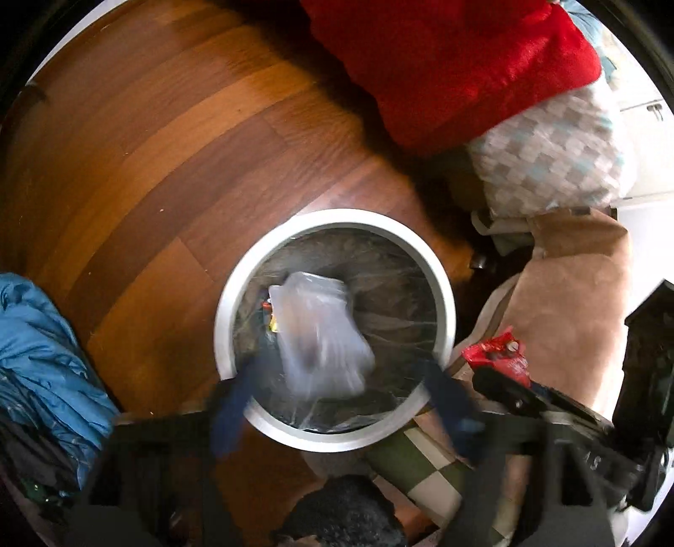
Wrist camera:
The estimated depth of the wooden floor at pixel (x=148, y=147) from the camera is 37 centimeters.
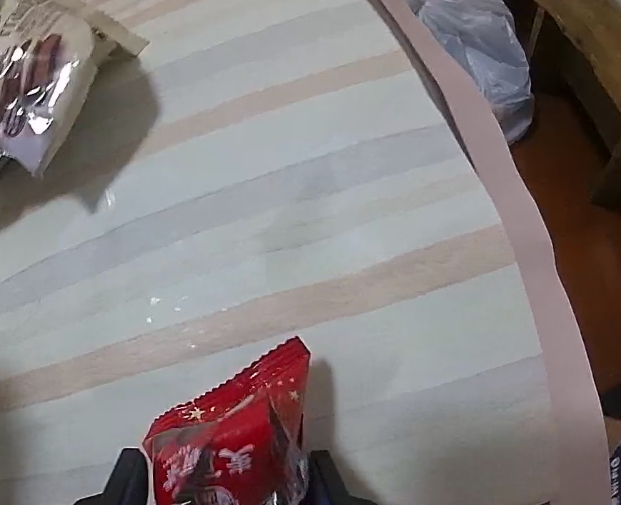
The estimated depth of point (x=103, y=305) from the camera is 16 centimeters.
